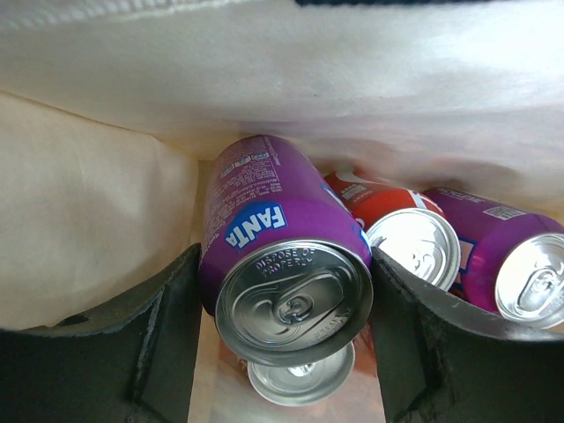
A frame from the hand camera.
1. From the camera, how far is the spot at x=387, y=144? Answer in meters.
About 0.185 m
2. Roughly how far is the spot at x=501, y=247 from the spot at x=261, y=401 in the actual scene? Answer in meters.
About 0.147 m
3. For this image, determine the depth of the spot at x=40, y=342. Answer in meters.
About 0.046 m
